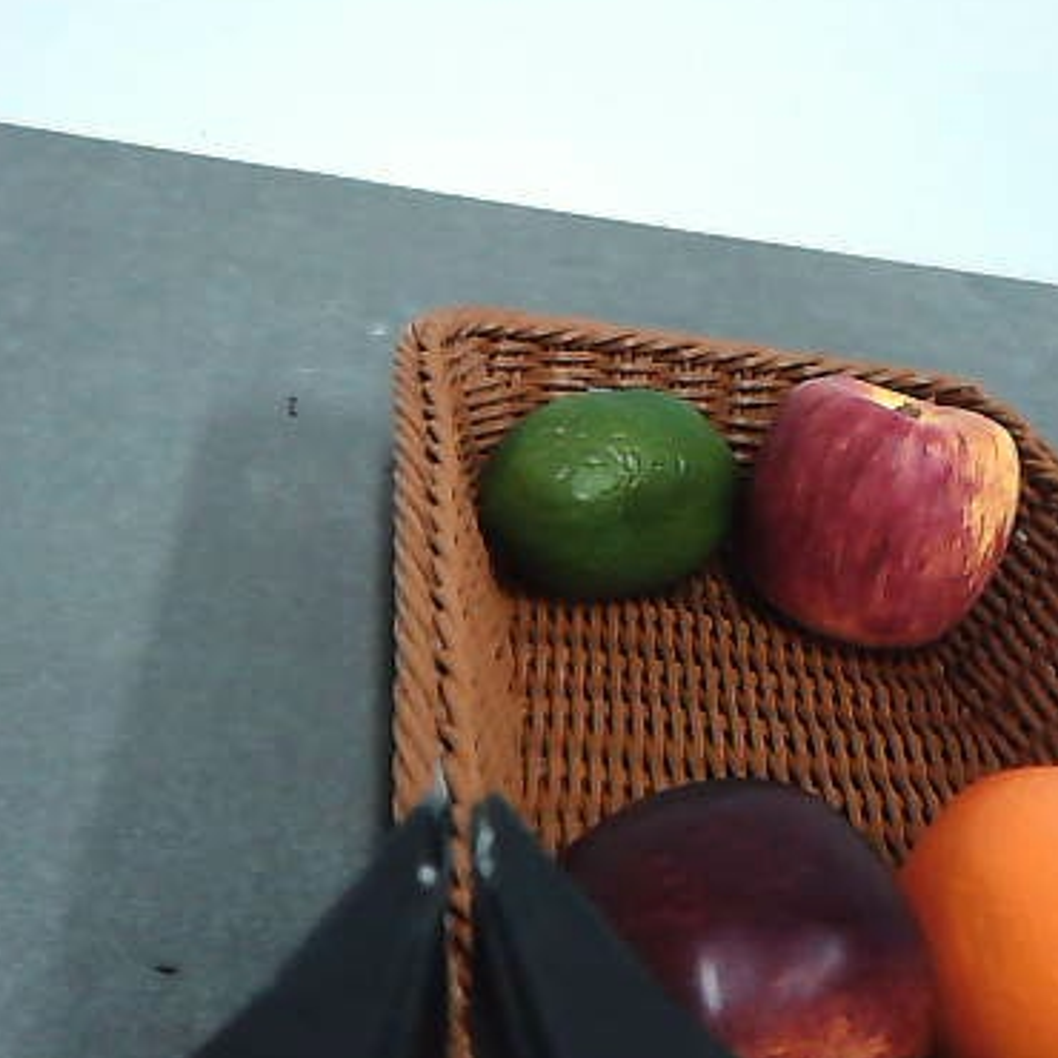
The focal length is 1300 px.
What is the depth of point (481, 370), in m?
0.40
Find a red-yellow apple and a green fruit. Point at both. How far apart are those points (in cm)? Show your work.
Red-yellow apple: pixel (882, 507), depth ~ 33.7 cm
Green fruit: pixel (610, 484), depth ~ 33.9 cm
Gap in the image plane ~ 7.0 cm
Depth gap = 33.9 - 33.7 = 0.2 cm
Total distance = sqrt(gap in the image plane**2 + depth gap**2) = sqrt(7.0**2 + 0.2**2) = 7.0 cm
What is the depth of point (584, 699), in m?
0.33
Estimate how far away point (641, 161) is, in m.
0.72
